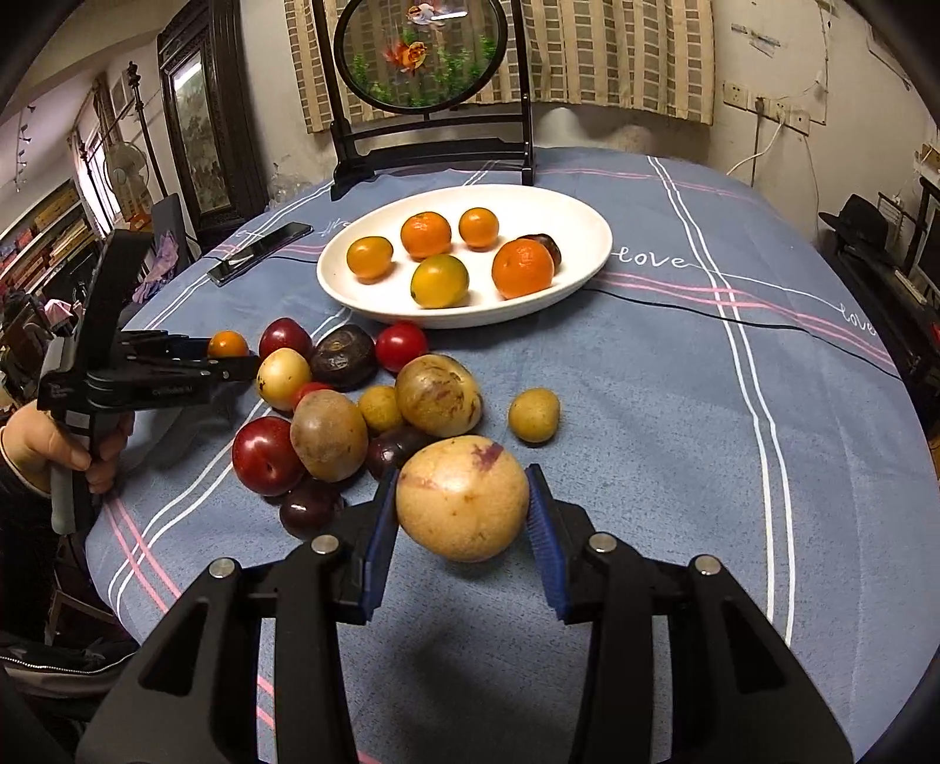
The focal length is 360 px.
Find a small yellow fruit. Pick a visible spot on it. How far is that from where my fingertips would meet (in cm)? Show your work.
Where the fingertips would meet: at (468, 483), depth ≈ 12.9 cm
Small yellow fruit: at (536, 409), depth ≈ 16.8 cm
Forward = object depth − fingertip depth = 16.8 − 12.9 = 3.9 cm
Right of the fingertips ≈ 3.2 cm
Down from the fingertips ≈ -2.4 cm
Total distance = √(forward² + right² + down²) = √(3.9² + 3.2² + (-2.4)²) = 5.6 cm
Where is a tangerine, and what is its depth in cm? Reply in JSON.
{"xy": [523, 269], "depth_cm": 22.7}
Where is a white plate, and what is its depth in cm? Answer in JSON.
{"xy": [582, 234], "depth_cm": 29.4}
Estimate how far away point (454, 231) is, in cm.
35.1
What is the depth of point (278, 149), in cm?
125.2
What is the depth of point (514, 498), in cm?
10.0
